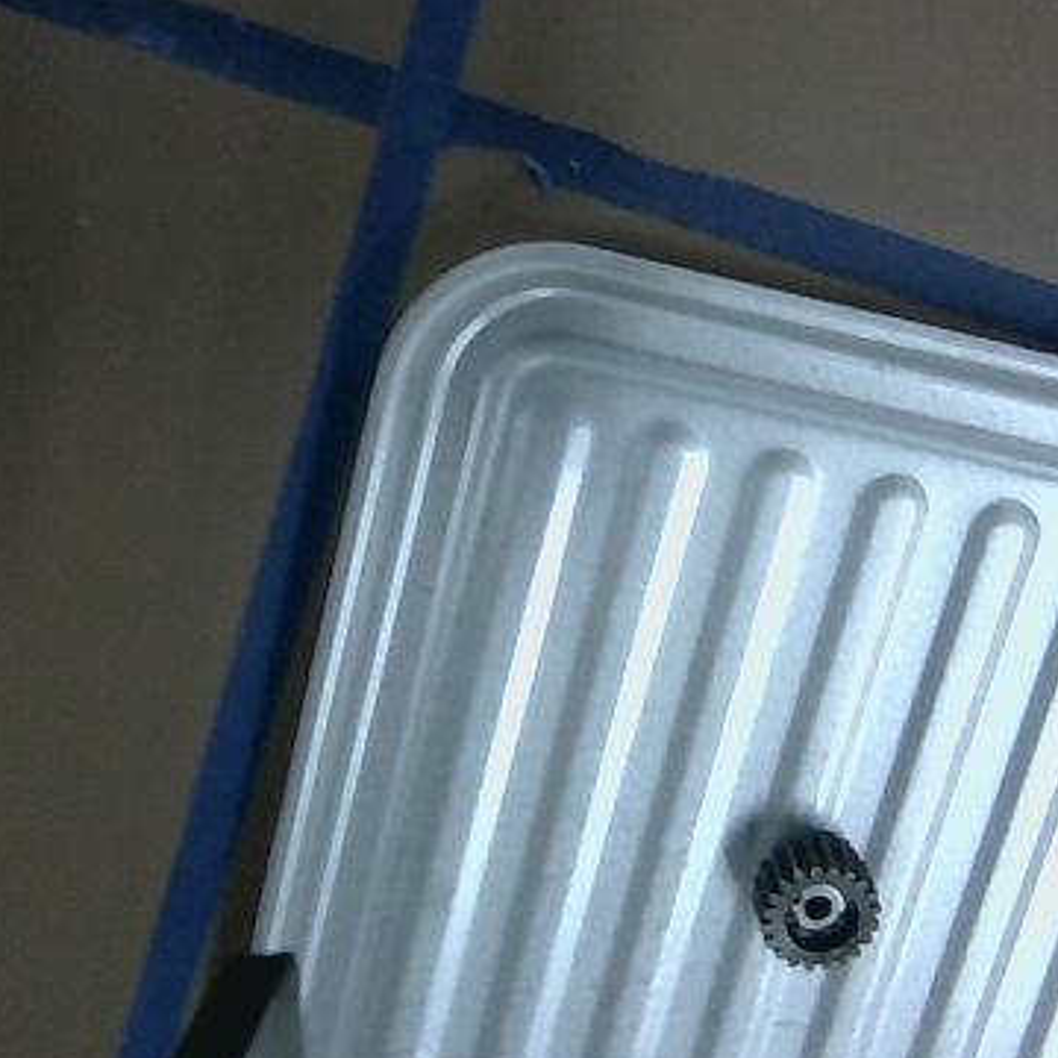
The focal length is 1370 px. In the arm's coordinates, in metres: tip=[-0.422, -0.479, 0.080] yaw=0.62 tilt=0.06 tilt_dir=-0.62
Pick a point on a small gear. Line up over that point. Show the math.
Small gear: pixel (818, 906)
Spot straight below the gripper: (657, 732)
Error right in the image ≈ 0.029 m
Error up in the image ≈ -0.032 m
Image right, in the arm's axes = (cos(yaw), sin(yaw)) = (cos(0.62), sin(0.62)) = (0.814, 0.581)
Image up, in the arm's axes = (-sin(yaw), cos(yaw)) = (-0.581, 0.814)
Move = error right * image right + error up * image up = 0.029 * (0.814, 0.581) + (-0.032) * (-0.581, 0.814) = (0.042, -0.009) m
New position = tip + move = (-0.422, -0.479) + (0.042, -0.009) = (-0.380, -0.488) m
Length of the move = sqrt(0.042^2 + (-0.009)^2) = 0.043 m
Lined up before moving (within 0.02 m)? 0.043 >= 0.02, so no
